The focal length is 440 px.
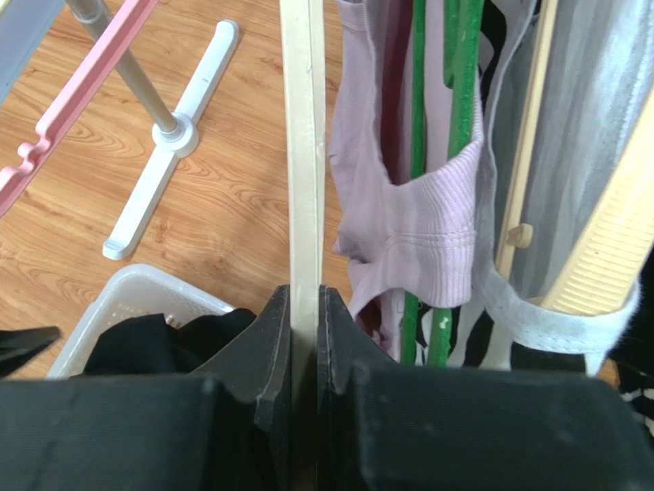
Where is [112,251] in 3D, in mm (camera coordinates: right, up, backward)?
(-275, -8, -546)

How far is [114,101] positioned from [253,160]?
0.754 feet

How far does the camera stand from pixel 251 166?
597 mm

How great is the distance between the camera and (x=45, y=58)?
64.1cm

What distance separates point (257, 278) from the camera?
56.1 cm

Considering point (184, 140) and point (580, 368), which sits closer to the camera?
point (580, 368)

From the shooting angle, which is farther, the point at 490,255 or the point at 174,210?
the point at 174,210

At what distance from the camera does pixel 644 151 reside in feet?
0.387

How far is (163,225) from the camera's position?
22.78 inches

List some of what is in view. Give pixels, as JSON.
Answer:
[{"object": "cream hanger", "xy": [302, 153]}]

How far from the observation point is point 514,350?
0.455 feet

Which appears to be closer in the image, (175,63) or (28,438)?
(28,438)

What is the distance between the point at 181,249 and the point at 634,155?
0.529 meters

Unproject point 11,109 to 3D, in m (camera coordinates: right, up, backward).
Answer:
(-0.470, 0.203, -0.622)

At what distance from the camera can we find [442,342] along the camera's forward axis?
0.487ft

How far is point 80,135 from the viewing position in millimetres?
611

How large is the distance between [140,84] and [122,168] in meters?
0.176

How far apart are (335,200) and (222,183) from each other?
0.511 feet
